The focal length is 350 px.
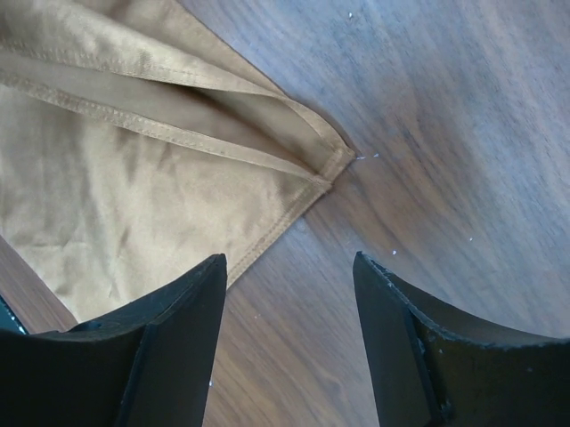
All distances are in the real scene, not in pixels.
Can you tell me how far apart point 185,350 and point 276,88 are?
5.43 inches

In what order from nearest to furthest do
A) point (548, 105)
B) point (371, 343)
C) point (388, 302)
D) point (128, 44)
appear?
point (388, 302), point (371, 343), point (548, 105), point (128, 44)

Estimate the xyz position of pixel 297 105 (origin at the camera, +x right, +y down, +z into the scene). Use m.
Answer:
(0.002, -0.059, 0.181)

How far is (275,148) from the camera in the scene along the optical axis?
0.628ft

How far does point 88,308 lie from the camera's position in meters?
0.284

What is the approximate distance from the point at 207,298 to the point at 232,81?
124 millimetres

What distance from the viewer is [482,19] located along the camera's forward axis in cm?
14.5

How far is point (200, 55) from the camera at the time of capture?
19.0cm

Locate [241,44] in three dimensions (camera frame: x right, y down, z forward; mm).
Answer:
(-26, -91, 181)

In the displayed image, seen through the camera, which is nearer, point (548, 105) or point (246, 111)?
point (548, 105)

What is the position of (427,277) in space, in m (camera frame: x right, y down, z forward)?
(0.072, 0.031, 0.184)

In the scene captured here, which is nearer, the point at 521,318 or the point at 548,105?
the point at 548,105

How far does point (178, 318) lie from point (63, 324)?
11.24 inches

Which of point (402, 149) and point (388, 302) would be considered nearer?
point (388, 302)

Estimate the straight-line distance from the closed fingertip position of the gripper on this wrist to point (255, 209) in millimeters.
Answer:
65

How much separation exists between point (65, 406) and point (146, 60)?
0.195 meters

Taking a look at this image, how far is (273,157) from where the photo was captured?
0.194 meters

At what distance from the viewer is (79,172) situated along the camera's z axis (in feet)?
0.802

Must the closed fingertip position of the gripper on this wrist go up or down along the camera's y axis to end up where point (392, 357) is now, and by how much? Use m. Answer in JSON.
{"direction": "down", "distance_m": 0.019}

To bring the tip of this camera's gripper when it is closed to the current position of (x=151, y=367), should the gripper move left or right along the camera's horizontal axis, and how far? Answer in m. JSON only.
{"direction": "left", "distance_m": 0.027}

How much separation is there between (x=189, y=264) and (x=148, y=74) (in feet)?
0.395

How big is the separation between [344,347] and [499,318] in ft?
0.285

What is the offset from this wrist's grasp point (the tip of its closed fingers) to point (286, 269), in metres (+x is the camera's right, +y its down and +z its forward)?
(-0.002, 0.012, 0.062)

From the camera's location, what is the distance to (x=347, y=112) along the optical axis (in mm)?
174

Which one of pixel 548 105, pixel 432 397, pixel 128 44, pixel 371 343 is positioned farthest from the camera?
pixel 128 44

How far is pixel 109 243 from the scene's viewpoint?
0.253m

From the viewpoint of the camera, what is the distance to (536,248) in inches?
6.41
